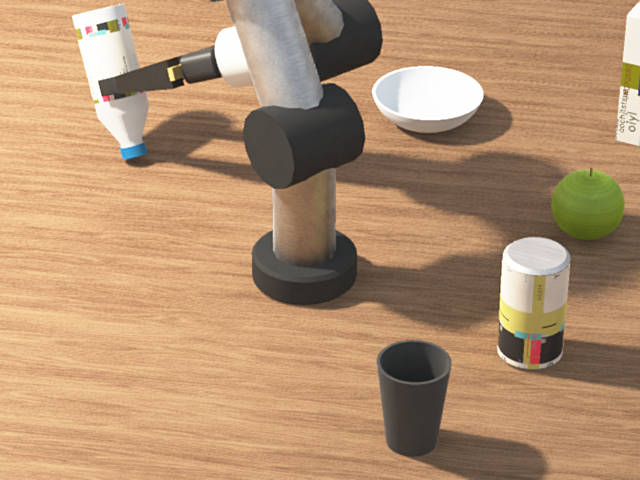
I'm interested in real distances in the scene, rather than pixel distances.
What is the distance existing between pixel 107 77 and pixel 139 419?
516 millimetres

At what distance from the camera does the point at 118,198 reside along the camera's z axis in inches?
90.68

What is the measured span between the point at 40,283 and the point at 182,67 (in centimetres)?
29.9

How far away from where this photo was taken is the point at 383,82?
8.092ft

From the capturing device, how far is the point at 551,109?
2479mm

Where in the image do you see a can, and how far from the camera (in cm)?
[533,303], 198.0 cm

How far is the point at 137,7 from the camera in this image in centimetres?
271.2

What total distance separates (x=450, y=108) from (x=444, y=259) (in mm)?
329

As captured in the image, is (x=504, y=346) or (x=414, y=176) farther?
(x=414, y=176)

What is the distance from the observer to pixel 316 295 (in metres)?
2.116

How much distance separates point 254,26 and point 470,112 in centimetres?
45.1

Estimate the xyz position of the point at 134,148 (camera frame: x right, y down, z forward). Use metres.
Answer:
(-0.216, -0.106, 2.351)

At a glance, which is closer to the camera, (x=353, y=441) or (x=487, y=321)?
(x=353, y=441)

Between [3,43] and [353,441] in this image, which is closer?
[353,441]

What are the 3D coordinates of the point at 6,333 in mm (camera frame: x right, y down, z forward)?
(-323, 96, 2081)

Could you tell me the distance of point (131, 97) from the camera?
2.331 metres

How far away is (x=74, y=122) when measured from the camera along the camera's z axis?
2450 mm

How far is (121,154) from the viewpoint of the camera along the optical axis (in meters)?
2.362

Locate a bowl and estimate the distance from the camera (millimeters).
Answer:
[427, 98], 2487 millimeters
